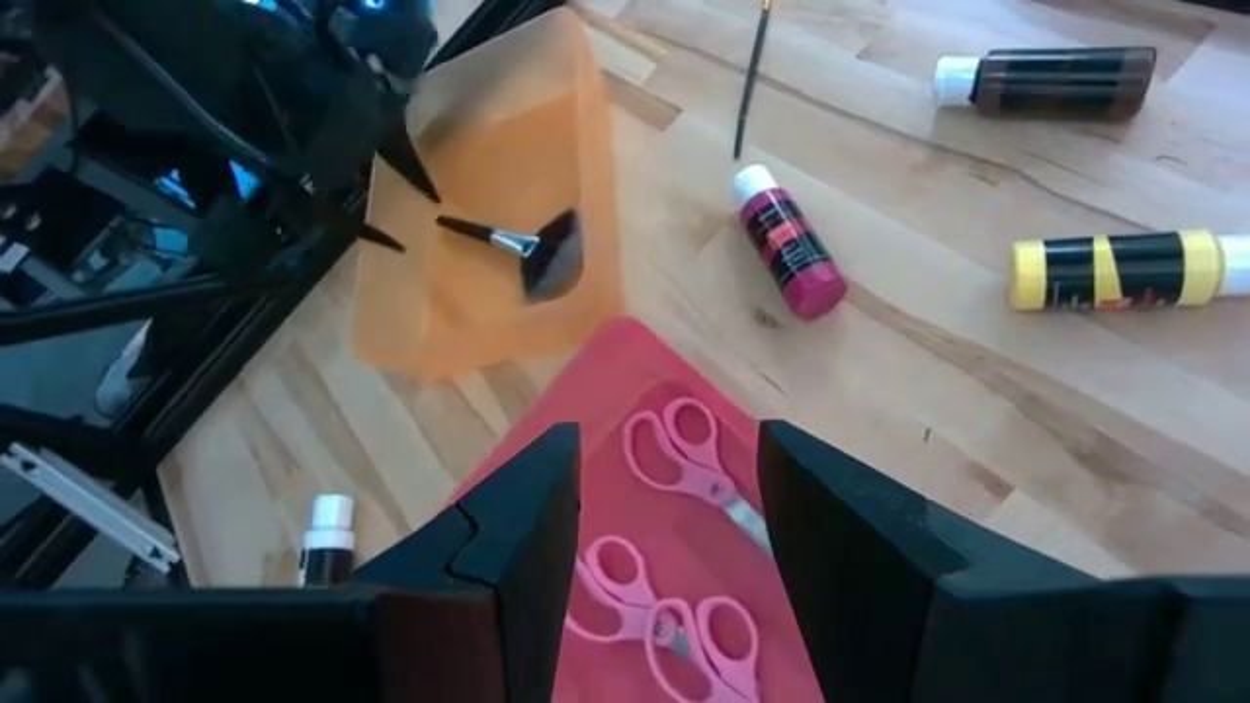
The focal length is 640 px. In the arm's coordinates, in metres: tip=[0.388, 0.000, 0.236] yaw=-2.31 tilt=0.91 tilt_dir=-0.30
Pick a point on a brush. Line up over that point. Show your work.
Brush: at (522, 247)
Where the gripper would land: (890, 577)
Gap right in the image ≈ -0.221 m
Gap up in the image ≈ 0.245 m
Image right, in the arm's axes = (cos(yaw), sin(yaw)) = (cos(-2.31), sin(-2.31)) = (-0.674, -0.739)
Image up, in the arm's axes = (-sin(yaw), cos(yaw)) = (0.739, -0.674)
Move = gap right * image right + gap up * image up = -0.221 * (-0.674, -0.739) + 0.245 * (0.739, -0.674) = (0.330, -0.002) m
Target = tip + move = (0.388, 0.000) + (0.330, -0.002) = (0.718, -0.002) m
Length of the move = sqrt(0.330^2 + (-0.002)^2) = 0.330 m
Lined up to begin with (within 0.02 m)? 0.330 >= 0.02, so no
